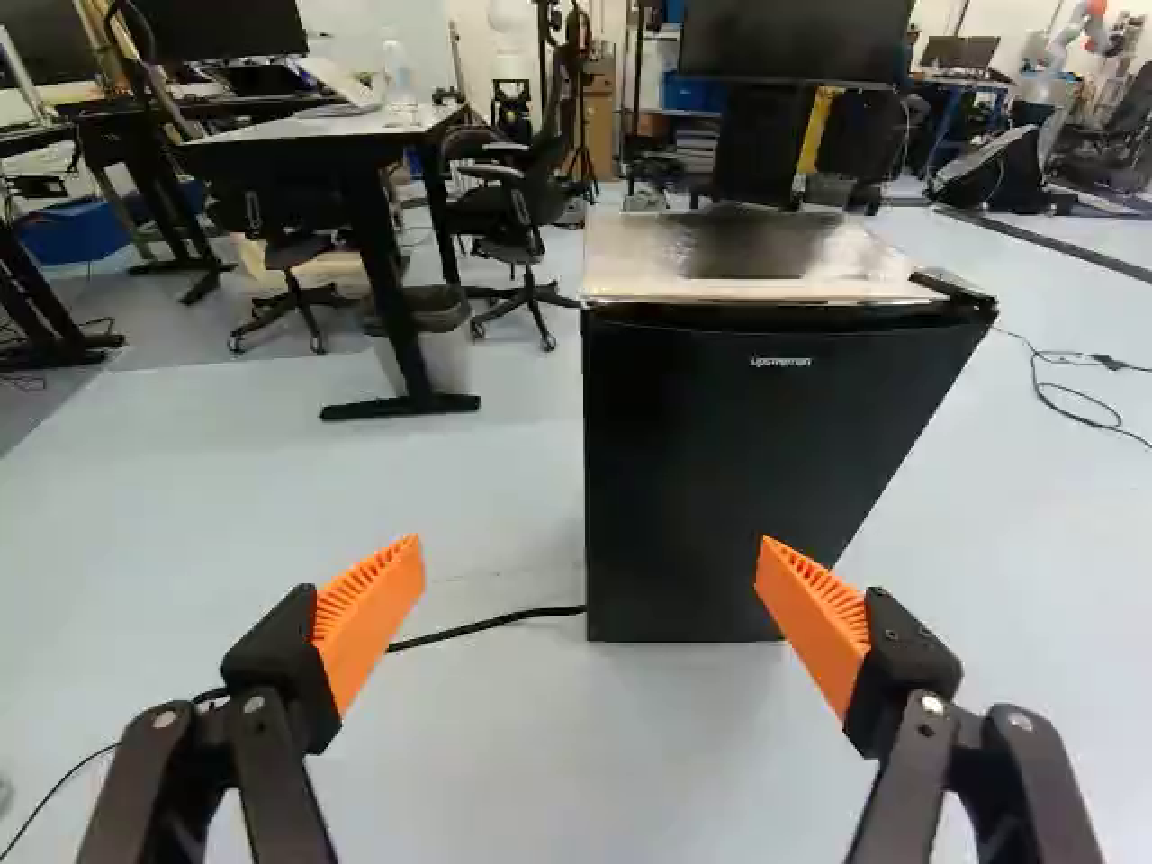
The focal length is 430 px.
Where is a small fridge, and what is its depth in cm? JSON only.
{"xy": [774, 355], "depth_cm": 49.6}
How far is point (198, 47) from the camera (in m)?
1.478
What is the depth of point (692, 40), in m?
2.848
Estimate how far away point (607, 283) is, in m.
0.511
